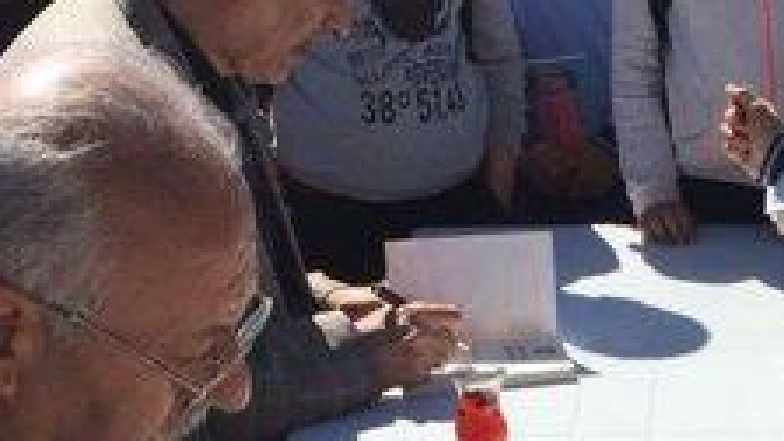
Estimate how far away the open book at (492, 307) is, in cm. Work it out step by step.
Endpoints: (383, 284), (557, 284)
Real size ~ 27.3 cm
Size in pixels = 557 - 383 = 174 px
Focal length ~ 1950 px
Distance = focal length * real size / size in pixels = 1950 * 27.3 / 174 = 305.9 cm
